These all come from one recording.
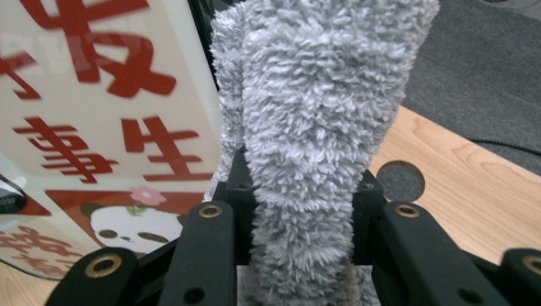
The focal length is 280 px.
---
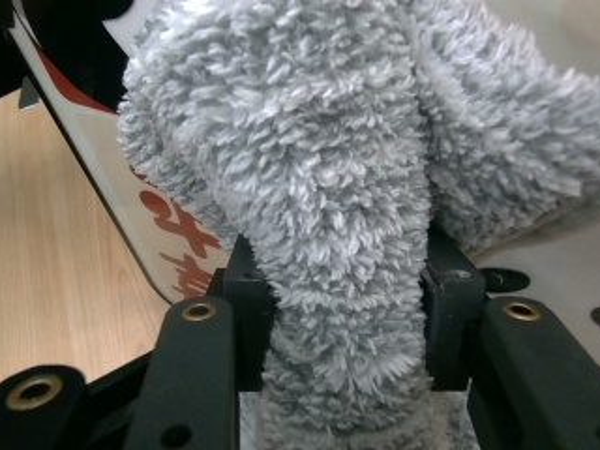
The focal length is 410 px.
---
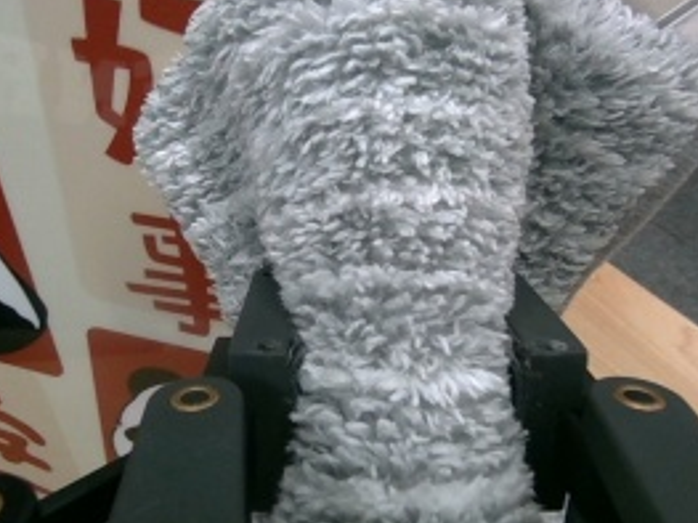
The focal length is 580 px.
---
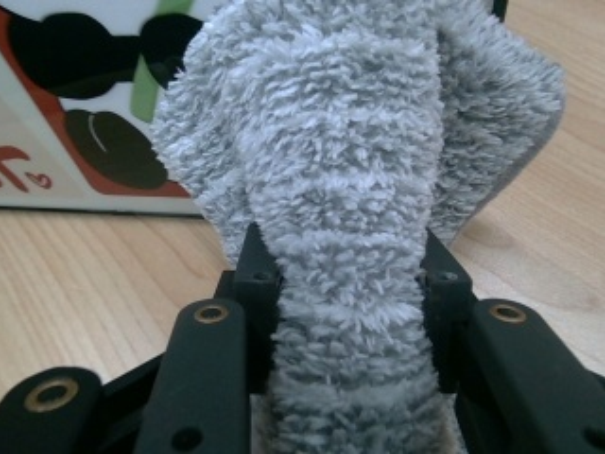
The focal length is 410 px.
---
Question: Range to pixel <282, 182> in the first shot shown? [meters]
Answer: 0.075

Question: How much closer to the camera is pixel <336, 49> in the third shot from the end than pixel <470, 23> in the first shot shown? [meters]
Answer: 1.055

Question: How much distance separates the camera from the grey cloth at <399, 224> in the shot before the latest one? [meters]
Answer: 0.080

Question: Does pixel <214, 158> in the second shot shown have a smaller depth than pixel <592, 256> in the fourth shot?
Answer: yes

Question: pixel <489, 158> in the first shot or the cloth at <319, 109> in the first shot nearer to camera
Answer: cloth at <319, 109> in the first shot

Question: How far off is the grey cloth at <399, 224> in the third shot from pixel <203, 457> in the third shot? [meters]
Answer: 0.040

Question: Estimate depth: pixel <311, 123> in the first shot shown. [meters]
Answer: 0.070

